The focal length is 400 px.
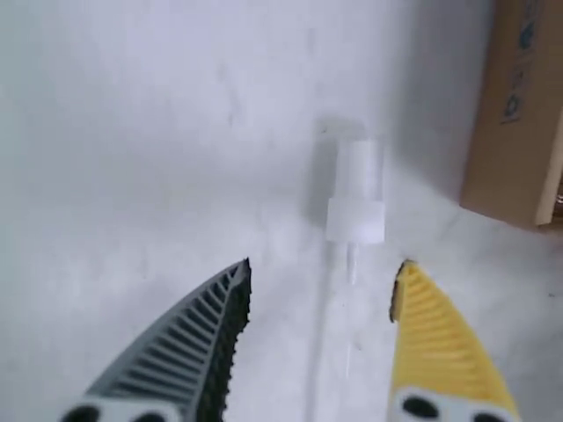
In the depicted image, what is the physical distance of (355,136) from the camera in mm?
157

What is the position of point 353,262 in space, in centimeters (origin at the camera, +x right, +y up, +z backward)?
(3.2, -2.3, -16.3)

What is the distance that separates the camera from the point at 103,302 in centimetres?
16.8

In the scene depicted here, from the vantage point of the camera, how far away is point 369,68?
6.05 inches

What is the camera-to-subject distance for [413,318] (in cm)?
10.3

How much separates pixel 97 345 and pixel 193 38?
5.22 inches

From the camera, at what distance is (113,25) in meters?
0.151

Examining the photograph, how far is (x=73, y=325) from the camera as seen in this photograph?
0.555 ft

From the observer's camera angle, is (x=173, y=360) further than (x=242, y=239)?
No

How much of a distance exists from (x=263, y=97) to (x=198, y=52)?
3.0 centimetres

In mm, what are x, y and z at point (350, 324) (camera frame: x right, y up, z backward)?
(32, -49, -166)

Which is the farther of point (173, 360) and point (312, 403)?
point (312, 403)

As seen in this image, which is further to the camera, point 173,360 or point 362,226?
point 362,226

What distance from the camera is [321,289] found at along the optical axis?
165 mm

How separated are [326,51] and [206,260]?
0.096 m

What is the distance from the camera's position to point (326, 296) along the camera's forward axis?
0.542 ft

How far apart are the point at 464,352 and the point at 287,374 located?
0.096 metres

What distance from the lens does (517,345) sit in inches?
6.53

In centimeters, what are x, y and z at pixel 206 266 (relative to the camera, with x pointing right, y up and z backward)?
(-2.8, -2.5, -16.5)

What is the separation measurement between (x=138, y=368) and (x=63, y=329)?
0.105 meters
